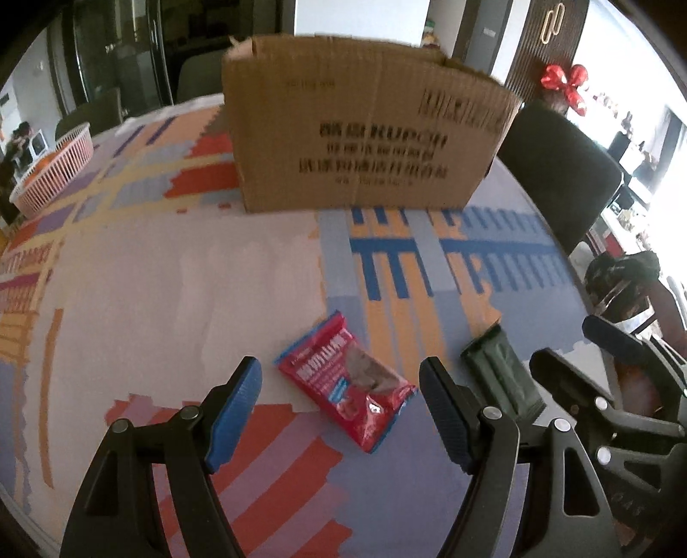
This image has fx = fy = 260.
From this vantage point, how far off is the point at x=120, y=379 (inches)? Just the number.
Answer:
5.6
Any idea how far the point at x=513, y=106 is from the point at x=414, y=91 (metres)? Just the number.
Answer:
0.089
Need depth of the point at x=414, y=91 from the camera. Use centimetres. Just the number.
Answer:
13.7
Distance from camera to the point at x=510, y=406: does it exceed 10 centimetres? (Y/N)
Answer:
Y
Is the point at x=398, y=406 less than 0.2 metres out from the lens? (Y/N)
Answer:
Y
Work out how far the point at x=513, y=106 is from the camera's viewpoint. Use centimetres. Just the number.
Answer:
13.7
